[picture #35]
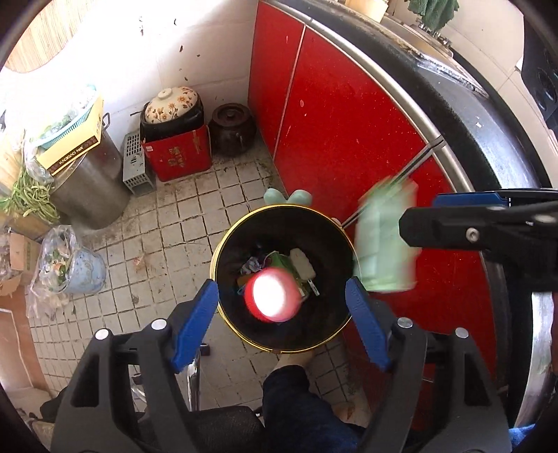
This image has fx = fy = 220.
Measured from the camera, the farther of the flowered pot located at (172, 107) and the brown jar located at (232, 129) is the brown jar.
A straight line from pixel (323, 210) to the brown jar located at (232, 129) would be 0.543 m long.
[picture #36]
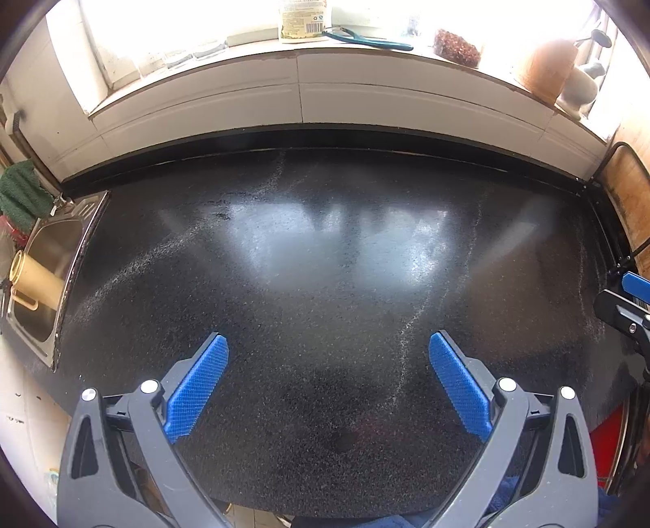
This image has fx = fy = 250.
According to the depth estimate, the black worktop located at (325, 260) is 0.294 m from the camera.
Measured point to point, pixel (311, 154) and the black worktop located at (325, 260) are 0.198 m apart.
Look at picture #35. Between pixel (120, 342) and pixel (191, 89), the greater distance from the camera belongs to pixel (191, 89).
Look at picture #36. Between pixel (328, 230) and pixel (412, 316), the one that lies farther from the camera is pixel (328, 230).
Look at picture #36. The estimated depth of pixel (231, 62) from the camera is 0.255 m.
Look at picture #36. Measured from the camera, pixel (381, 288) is 0.277 m away.
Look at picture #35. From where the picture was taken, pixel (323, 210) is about 0.588 m away.
